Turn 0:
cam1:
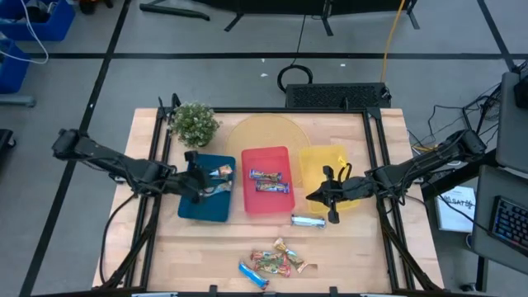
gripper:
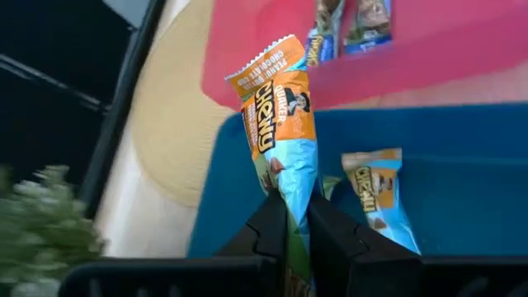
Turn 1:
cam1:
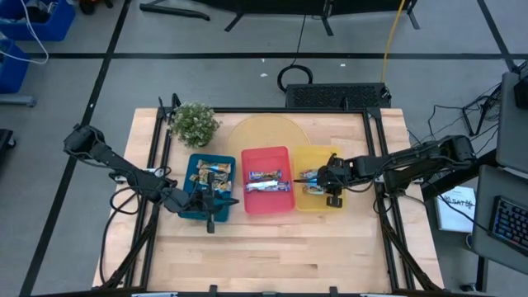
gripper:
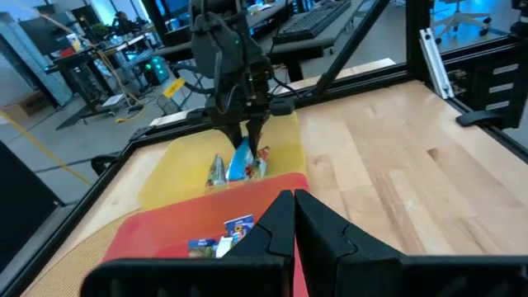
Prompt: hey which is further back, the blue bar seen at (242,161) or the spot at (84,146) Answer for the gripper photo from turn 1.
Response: That would be the spot at (84,146).

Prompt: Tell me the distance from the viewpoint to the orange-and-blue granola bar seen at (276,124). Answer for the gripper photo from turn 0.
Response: Roughly 10.1 cm from the viewpoint.

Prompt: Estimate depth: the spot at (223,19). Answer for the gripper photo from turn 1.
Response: Somewhere near 36.1 cm.

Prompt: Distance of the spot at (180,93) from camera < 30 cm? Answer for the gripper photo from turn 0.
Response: no

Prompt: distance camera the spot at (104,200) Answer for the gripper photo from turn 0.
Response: The spot at (104,200) sits about 36.1 cm away.

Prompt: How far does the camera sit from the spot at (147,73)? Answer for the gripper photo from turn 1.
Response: 473.4 cm from the camera.

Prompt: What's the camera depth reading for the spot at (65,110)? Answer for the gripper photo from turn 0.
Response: Depth: 192.1 cm.

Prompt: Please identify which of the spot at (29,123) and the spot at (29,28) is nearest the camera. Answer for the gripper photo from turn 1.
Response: the spot at (29,28)

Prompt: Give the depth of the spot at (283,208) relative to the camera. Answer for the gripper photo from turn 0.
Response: Approximately 8.6 cm.

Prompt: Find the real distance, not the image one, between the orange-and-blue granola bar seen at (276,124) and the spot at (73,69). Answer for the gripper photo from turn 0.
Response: Straight line: 249.3 cm.

